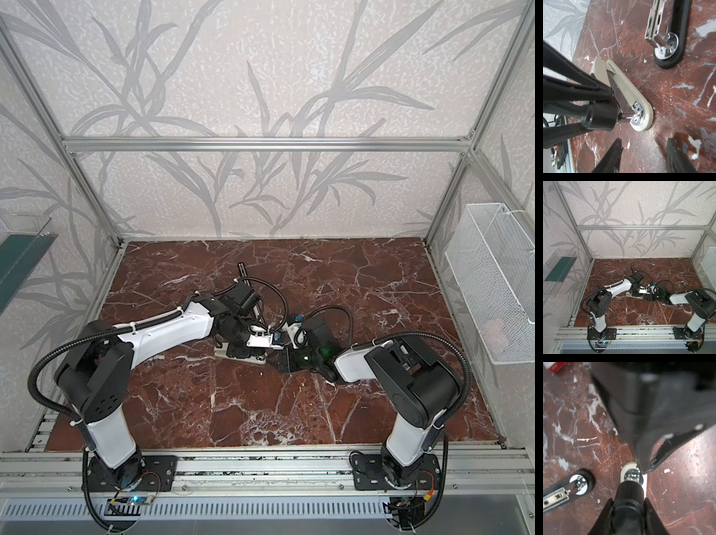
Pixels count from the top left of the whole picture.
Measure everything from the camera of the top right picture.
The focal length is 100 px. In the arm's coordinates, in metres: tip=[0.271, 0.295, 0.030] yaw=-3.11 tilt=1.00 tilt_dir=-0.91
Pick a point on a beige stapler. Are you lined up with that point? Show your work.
Beige stapler: at (628, 92)
Spot straight below the gripper: (655, 139)
Offset right in the image ≈ -0.038 m
Offset up in the image ≈ 0.054 m
Image right, in the arm's axes = (cos(yaw), sin(yaw)) = (cos(-3.11), sin(-3.11)) = (-1.000, -0.032)
Image up, in the arm's axes = (-sin(yaw), cos(yaw)) = (0.032, -1.000)
Move = offset right × image right + offset up × image up = -0.038 × (-1.000, -0.032) + 0.054 × (0.032, -1.000) = (0.040, -0.053) m
New position = tip + move = (0.271, 0.295) + (0.040, -0.053) = (0.311, 0.242) m
Distance to move = √(0.040² + (-0.053)²) = 0.066 m
Lined up (within 0.02 m)? 0.066 ≥ 0.02, so no
